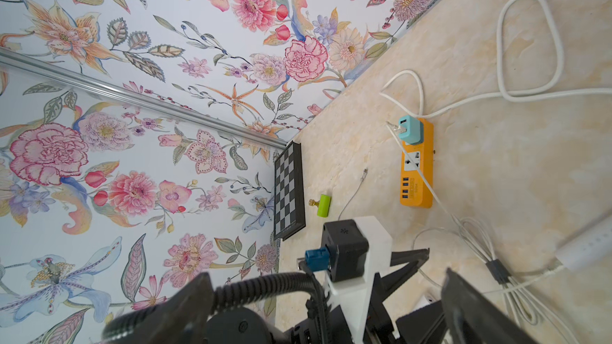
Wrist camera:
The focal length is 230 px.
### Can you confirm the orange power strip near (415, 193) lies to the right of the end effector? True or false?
true

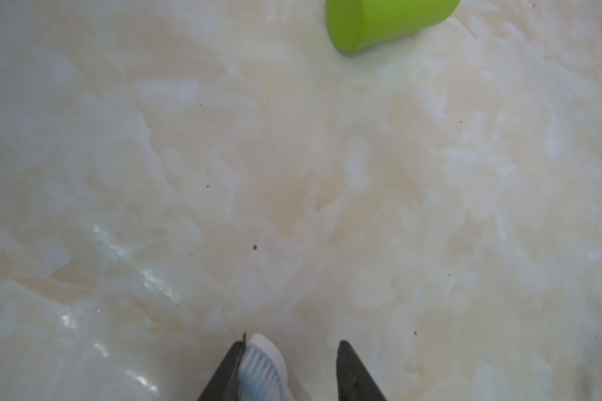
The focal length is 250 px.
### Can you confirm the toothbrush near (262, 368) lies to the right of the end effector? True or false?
false

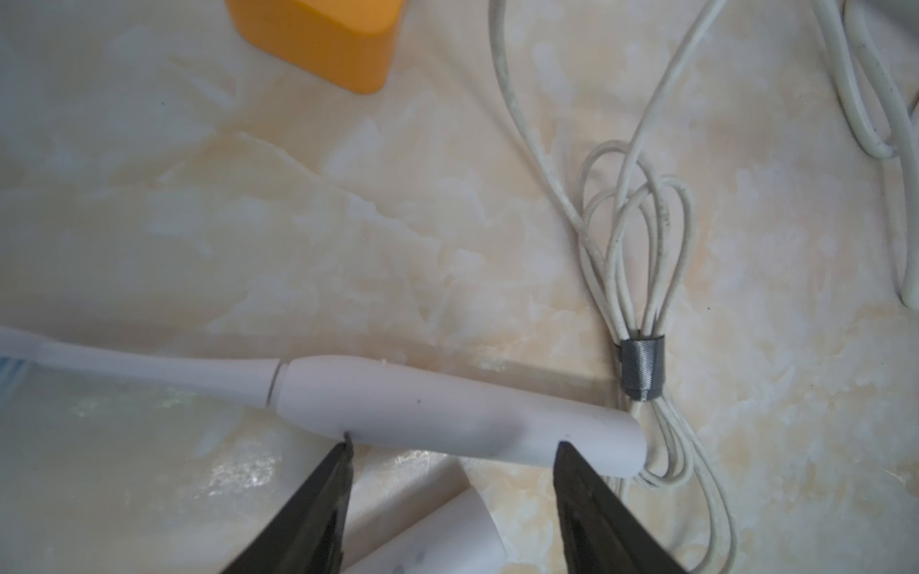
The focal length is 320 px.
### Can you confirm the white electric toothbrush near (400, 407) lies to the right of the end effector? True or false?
false

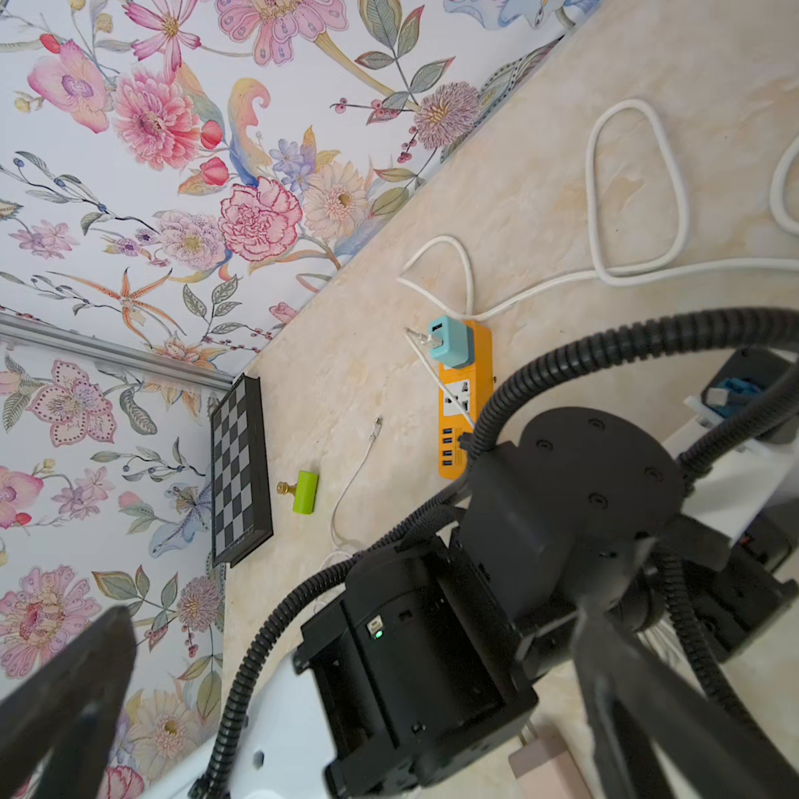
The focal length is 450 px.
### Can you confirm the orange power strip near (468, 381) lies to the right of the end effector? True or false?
true

